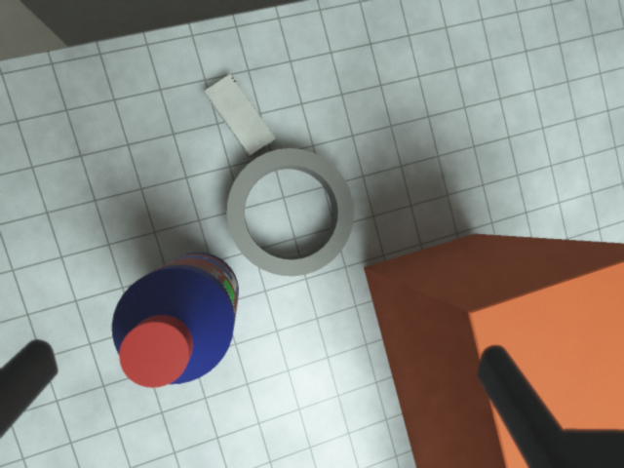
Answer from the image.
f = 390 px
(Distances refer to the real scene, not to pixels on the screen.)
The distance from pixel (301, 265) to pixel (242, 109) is 137 millimetres.
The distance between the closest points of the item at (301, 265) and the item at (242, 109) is 6 millimetres.
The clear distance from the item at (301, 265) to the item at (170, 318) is 16 millimetres.
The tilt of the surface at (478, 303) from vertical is 1°.
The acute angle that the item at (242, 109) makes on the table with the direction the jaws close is 54°.
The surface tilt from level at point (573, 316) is 0°.
